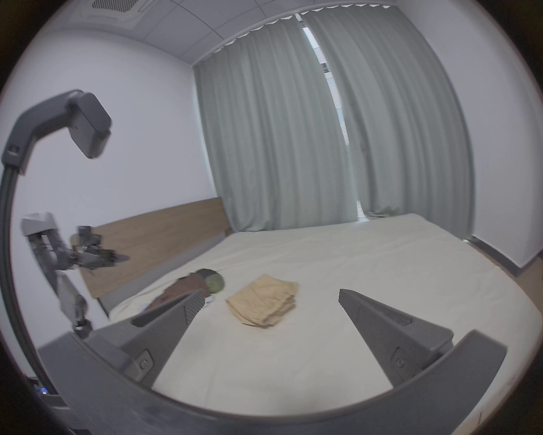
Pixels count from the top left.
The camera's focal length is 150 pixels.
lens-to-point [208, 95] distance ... 1.40 m.
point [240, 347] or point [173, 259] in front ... Point [240, 347].
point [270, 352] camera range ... 0.33 m.
